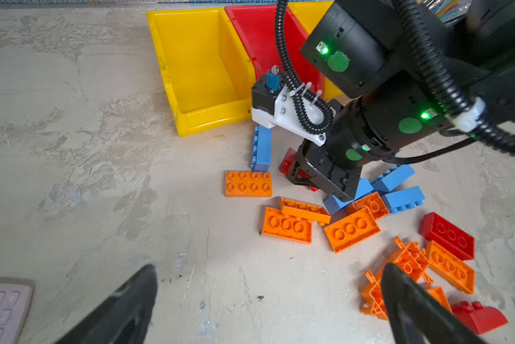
A vertical line starts at the photo's centre and slides sideways. To cross the blue brick at column 401, row 200 before reaching a side edge, which way should it slide, left or right?
Answer: right
On which side should I place a label so it stays clear of the blue brick at column 401, row 200, right or left?
Answer: left
